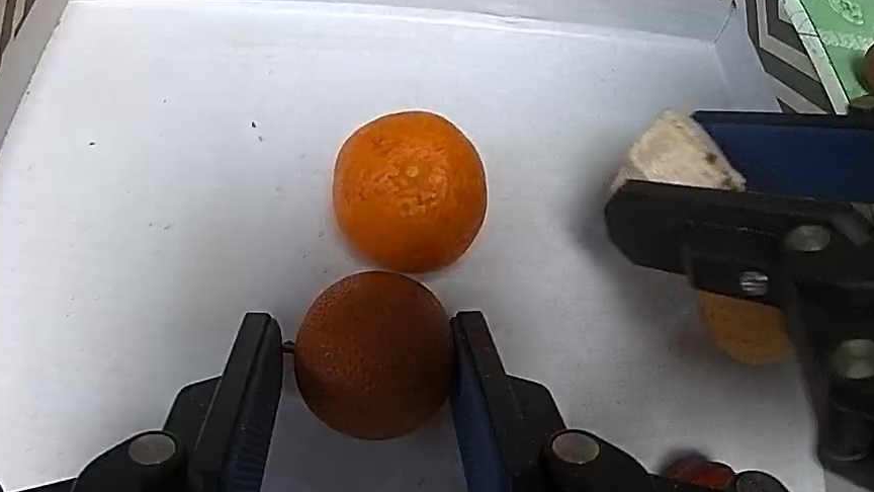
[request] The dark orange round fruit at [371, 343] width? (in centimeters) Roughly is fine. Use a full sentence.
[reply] The breadth of the dark orange round fruit at [371, 343] is about 3 centimeters.
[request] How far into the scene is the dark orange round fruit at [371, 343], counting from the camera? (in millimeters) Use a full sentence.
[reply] The range from the camera to the dark orange round fruit at [371, 343] is 102 millimeters.
